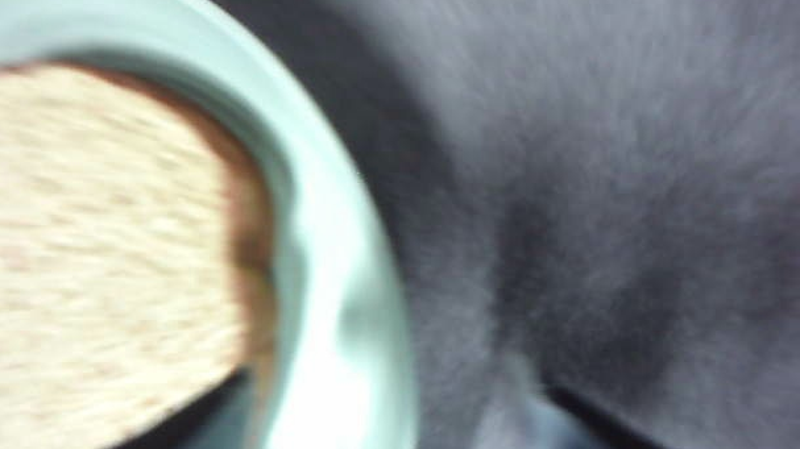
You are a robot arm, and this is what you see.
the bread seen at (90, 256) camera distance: 15.5 cm
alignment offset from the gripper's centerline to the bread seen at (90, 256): 7.7 cm to the left / 1.9 cm up
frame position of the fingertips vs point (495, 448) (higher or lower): higher
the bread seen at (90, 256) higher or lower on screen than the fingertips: higher
